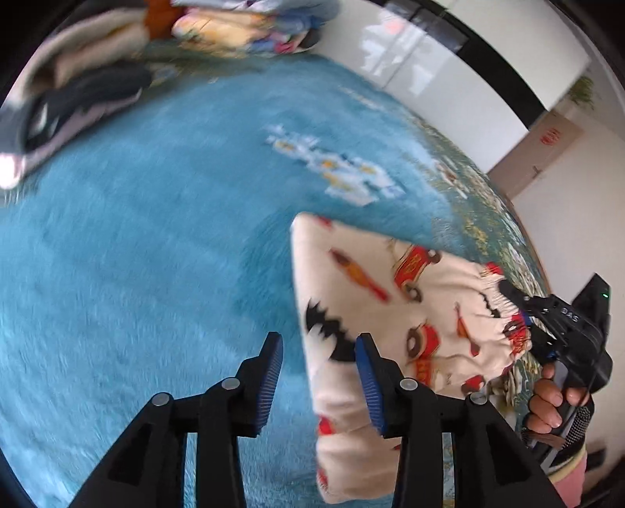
Checking: how far is the spot at pixel [479, 416] from my camera right now? In inches, please. Format: JSON
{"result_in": 2.0}

Between the spot at pixel [288, 415] and the spot at pixel [379, 167], which is at greater depth? Format: JSON
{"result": "spot at pixel [379, 167]"}

Measure the straight-line distance from the spot at pixel [379, 167] to the spot at pixel [479, 416]. In inches, please. Format: JSON
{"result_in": 15.6}

What is the Euclidean distance between the spot at pixel [403, 198] and the spot at pixel [271, 208]? In inches, please. Format: JSON
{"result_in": 9.1}

So how far away from us is the spot at pixel [403, 198] in this picture? In inches, please. Format: JSON
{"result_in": 13.7}

